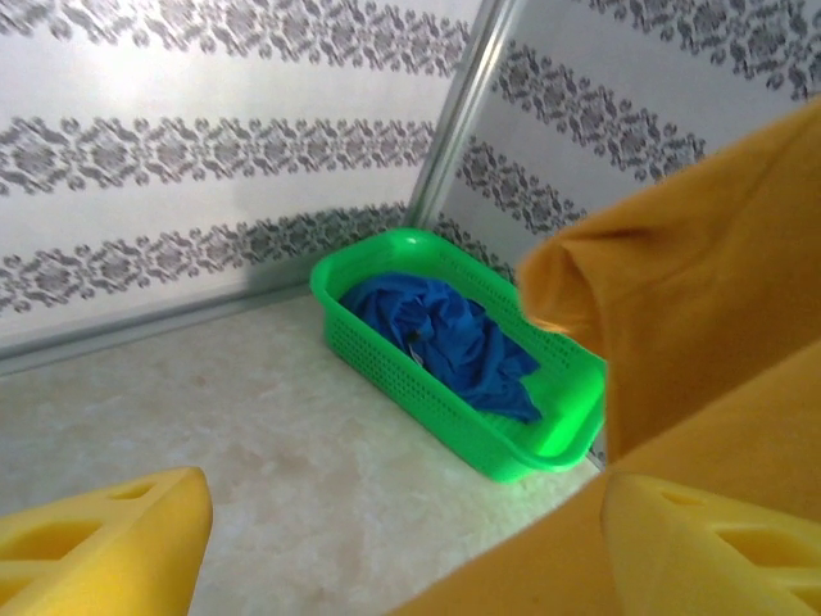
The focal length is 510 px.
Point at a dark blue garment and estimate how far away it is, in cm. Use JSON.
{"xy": [441, 339], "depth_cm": 63.0}
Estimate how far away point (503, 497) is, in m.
0.569
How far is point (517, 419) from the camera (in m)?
0.660
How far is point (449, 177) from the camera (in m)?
0.786
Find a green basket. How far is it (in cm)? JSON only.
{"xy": [386, 353], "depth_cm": 55.0}
